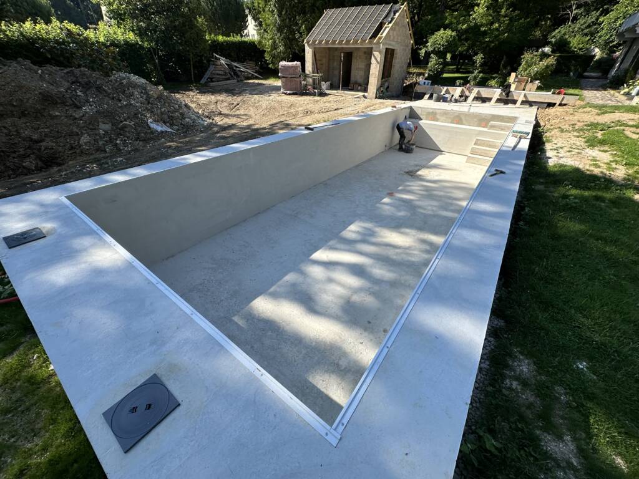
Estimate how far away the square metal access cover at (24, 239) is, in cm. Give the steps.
Edge pixels: (5, 243), (43, 232)
Physical size ≈ 32.9 cm
Size in pixels = √((43 − 5)² + (243 − 232)²) = 40 px
Focal length ≈ 270 px
Distance = focal length × physical size / size in pixels = 270 × 32.9 / 40 = 222.1 cm
